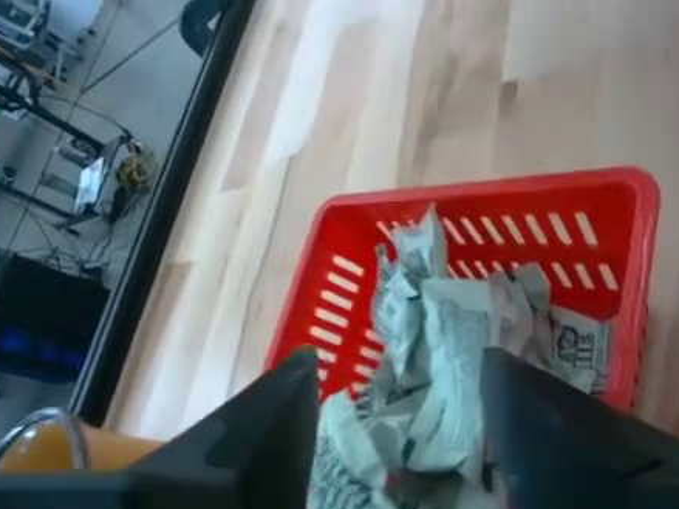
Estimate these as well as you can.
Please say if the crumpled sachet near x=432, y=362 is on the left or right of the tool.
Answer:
Right
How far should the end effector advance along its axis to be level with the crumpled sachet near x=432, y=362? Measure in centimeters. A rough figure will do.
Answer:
~2 cm
